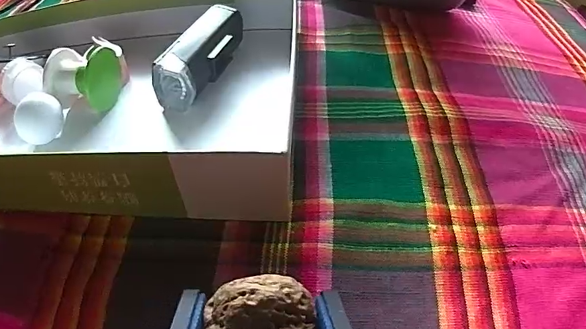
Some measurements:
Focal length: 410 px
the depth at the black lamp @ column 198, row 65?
7.3 inches
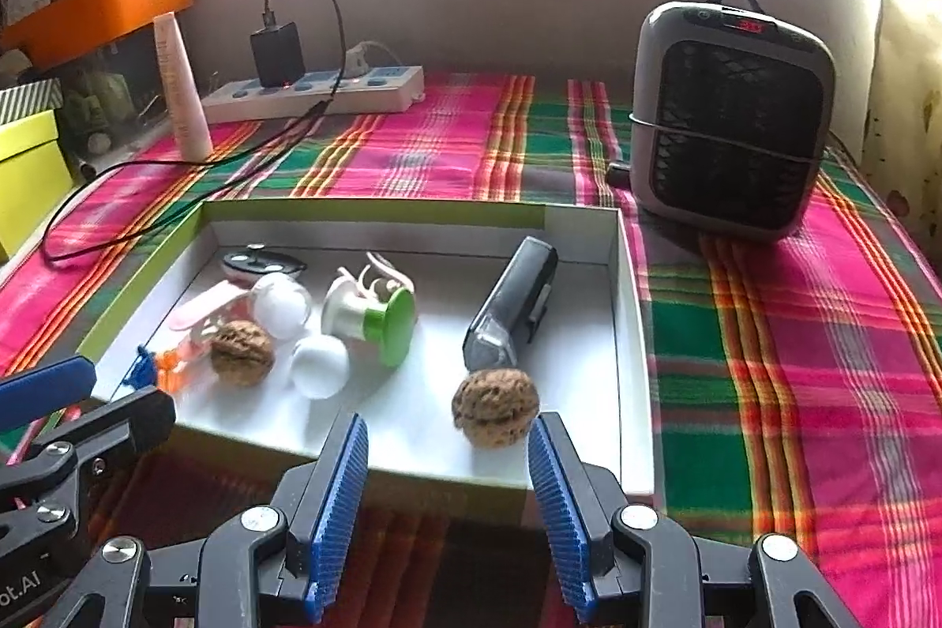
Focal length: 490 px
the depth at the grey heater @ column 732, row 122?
8.3 inches
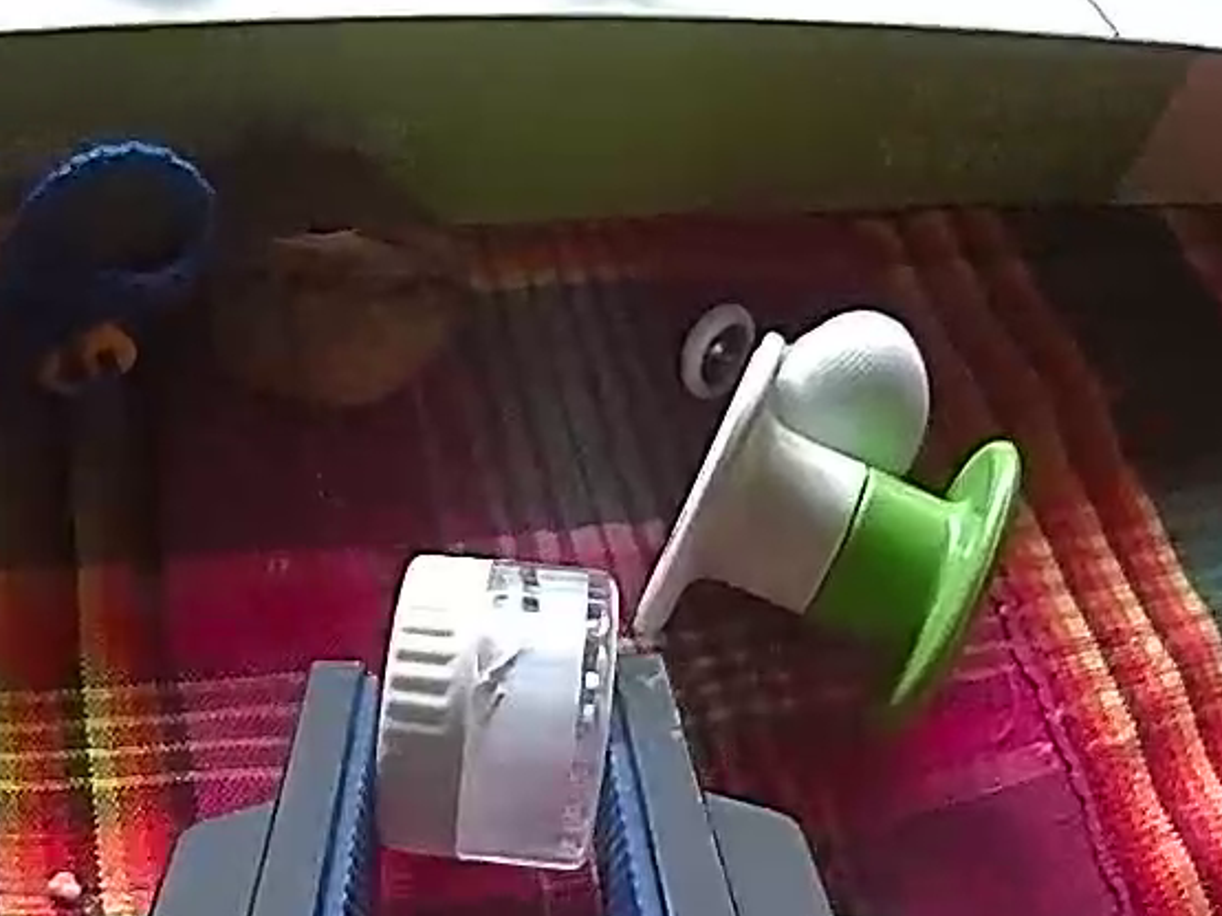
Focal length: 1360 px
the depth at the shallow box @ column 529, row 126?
6.6 inches
